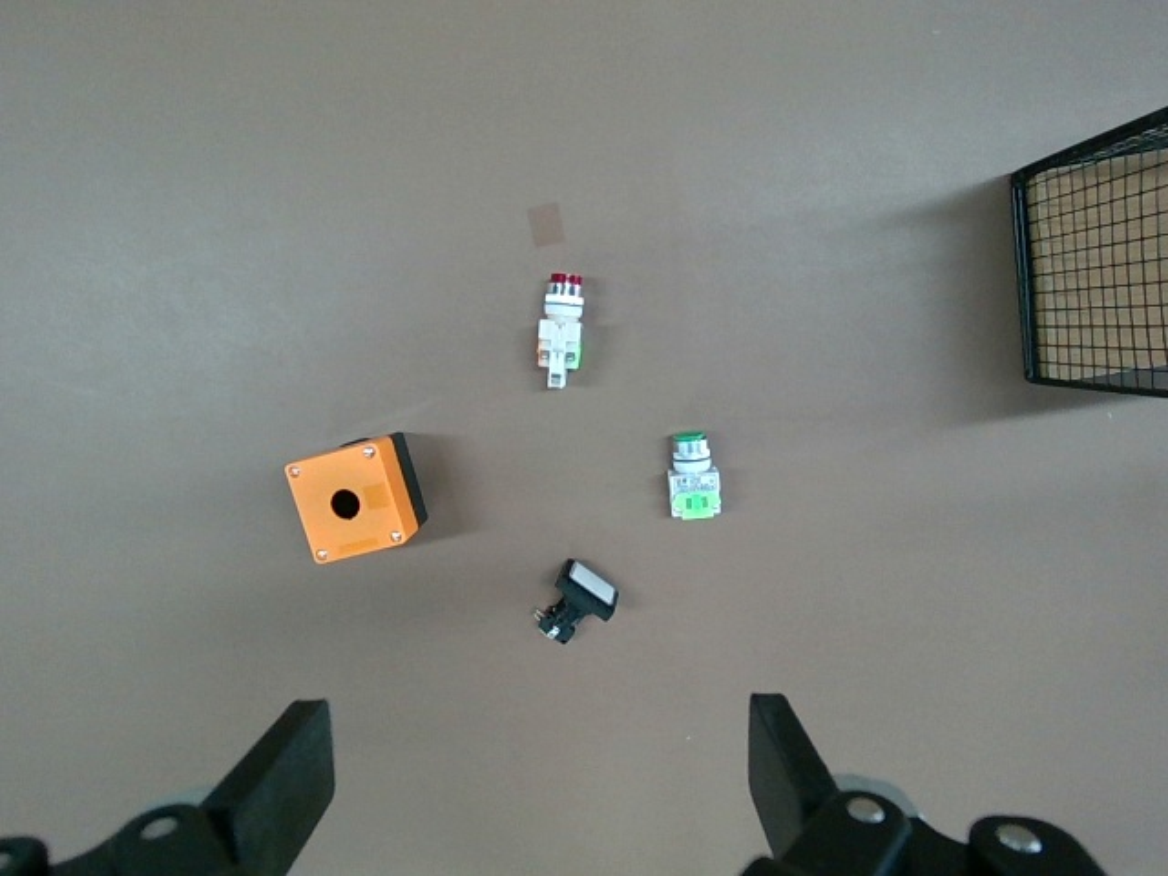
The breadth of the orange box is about 8.8 cm.
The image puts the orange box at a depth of 50.3 cm.
